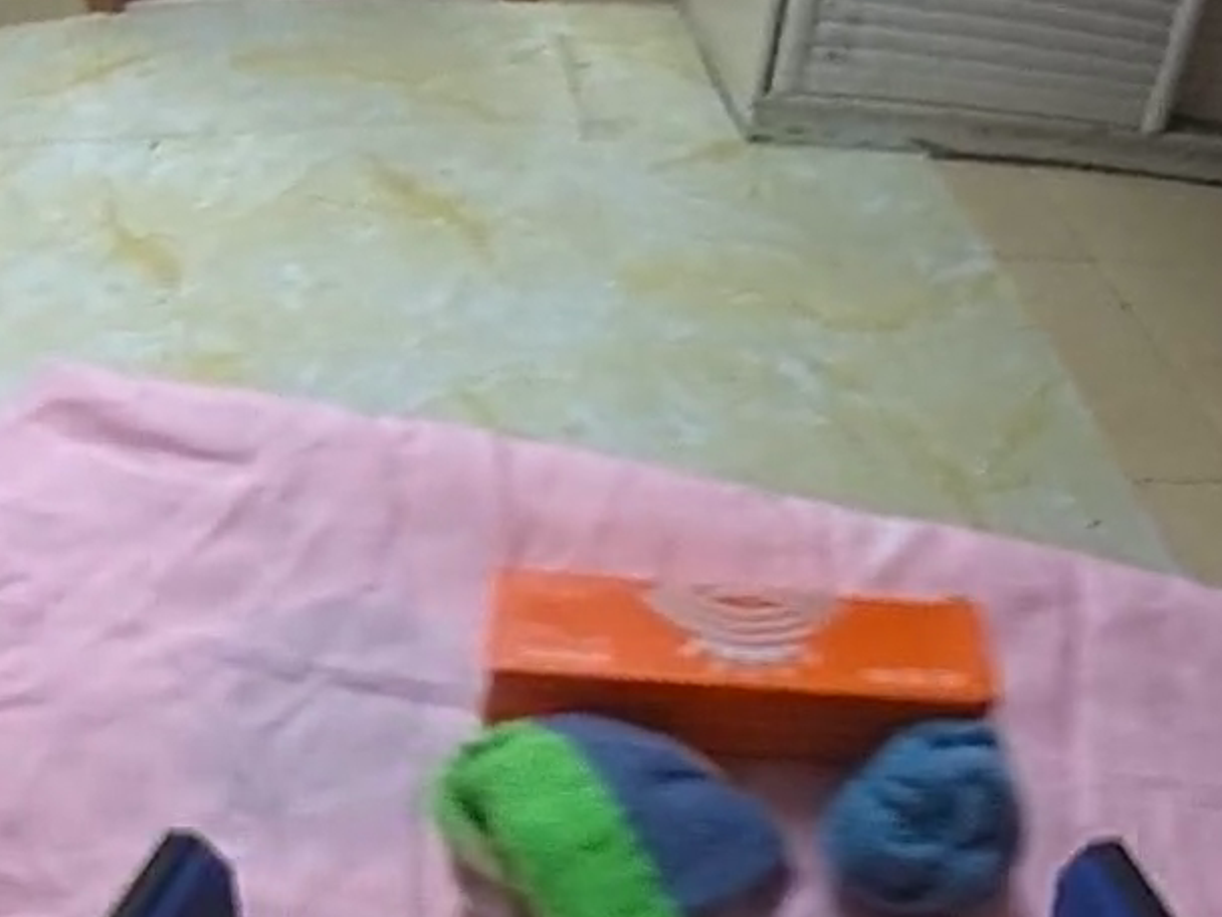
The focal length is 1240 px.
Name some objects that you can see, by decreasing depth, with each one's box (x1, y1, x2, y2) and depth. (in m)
- orange cardboard box: [484, 569, 999, 762], 0.214 m
- blue rolled cloth: [822, 720, 1023, 917], 0.197 m

